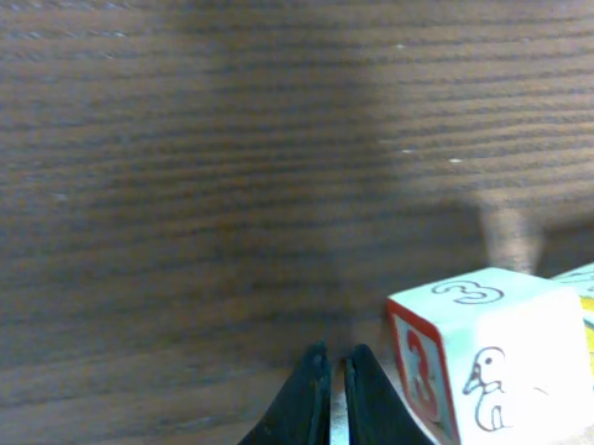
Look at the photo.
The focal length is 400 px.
1. Say how far the point at (81, 417) is from the point at (41, 388). (Unit: cm)
Around 1.0cm.
2. camera to the point at (491, 392) distance pls
(Unit: cm)
Around 7.2cm.
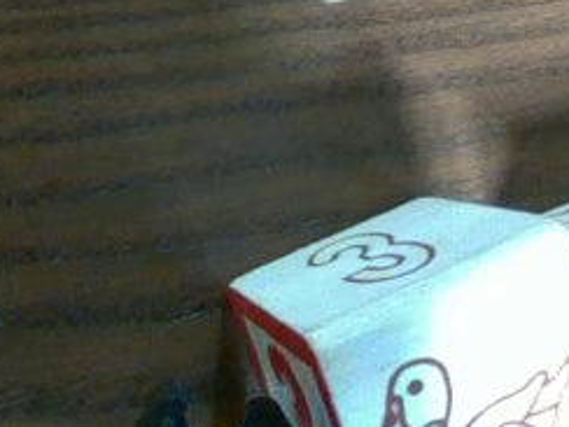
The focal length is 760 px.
3. Say how far the point at (31, 87) is from the point at (313, 257). (Unit: cm)
Around 4.1cm.
4. camera to the point at (497, 227) distance pls
(Unit: cm)
Around 8.8cm.
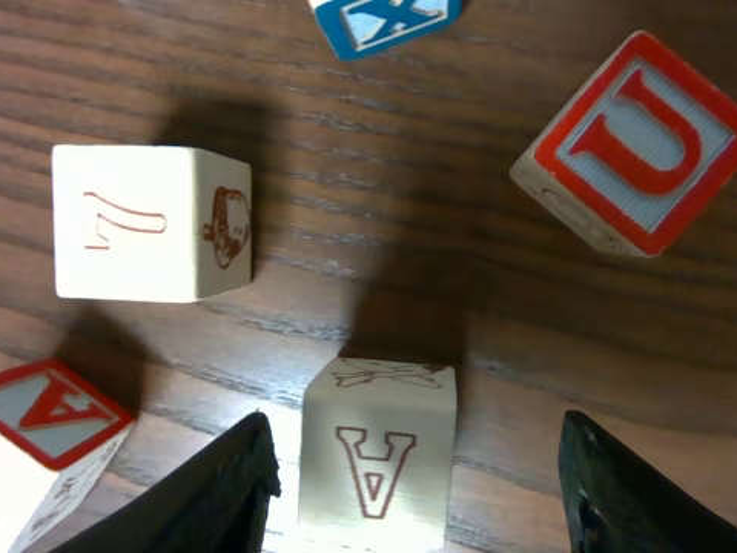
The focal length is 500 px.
5. Say how far the point at (510, 165) is from the point at (186, 395). (Unit: cm)
Around 10.2cm.
6. camera to the point at (356, 400) distance pls
(Unit: cm)
Around 9.8cm.
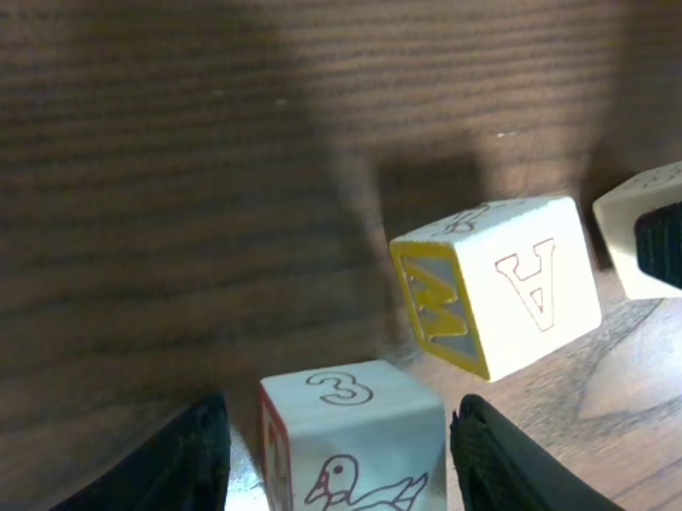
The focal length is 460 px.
7. Say how far the point at (263, 409) is from the point at (650, 57). (Unit: cm)
Around 15.3cm.
8. camera to the point at (3, 200) distance pls
(Unit: cm)
Around 8.6cm.
